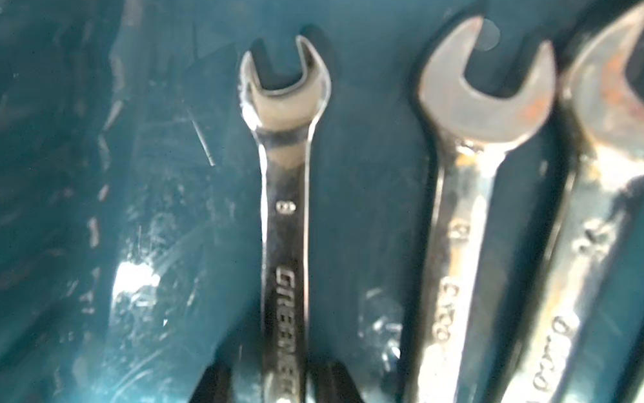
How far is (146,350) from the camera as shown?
92 millimetres

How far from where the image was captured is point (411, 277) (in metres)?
0.089

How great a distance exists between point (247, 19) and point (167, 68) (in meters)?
0.017

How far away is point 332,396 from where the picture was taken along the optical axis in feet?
0.289

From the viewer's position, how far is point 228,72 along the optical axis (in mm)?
74

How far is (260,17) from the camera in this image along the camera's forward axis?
7.1 cm

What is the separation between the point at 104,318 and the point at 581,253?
0.092 meters

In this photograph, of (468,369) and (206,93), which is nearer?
(206,93)

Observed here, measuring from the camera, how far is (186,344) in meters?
0.092

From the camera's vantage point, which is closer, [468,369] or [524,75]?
[524,75]

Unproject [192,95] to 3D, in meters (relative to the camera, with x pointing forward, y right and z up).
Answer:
(0.075, -0.024, 0.018)

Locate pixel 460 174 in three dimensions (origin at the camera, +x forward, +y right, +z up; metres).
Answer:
(0.079, 0.023, 0.005)

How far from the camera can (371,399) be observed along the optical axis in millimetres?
99

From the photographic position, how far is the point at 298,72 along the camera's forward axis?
0.243ft

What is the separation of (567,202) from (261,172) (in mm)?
54

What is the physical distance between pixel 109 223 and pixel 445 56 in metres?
0.069

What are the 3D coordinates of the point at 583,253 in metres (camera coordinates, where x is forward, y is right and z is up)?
(0.086, 0.045, -0.008)

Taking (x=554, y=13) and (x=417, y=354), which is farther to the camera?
(x=417, y=354)

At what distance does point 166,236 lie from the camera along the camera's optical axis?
0.085 meters

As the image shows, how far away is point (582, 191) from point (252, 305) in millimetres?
63
